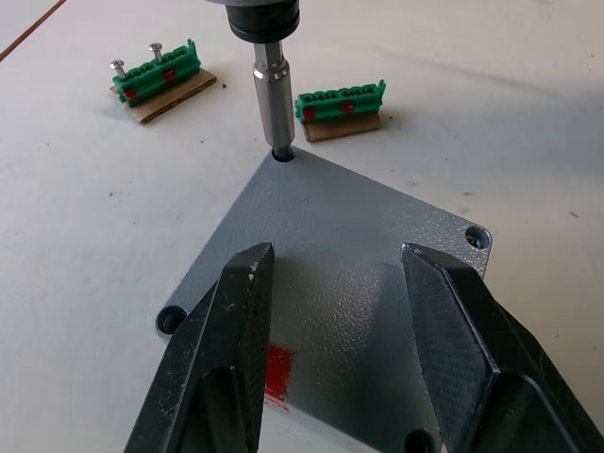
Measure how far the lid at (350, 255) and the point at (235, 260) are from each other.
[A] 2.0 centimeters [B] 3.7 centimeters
[B]
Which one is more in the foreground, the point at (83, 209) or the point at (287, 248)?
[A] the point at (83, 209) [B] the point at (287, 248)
[B]
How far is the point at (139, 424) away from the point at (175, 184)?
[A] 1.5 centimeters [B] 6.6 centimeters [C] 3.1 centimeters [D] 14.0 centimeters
[D]
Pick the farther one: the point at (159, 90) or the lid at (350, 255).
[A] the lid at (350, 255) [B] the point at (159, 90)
[B]
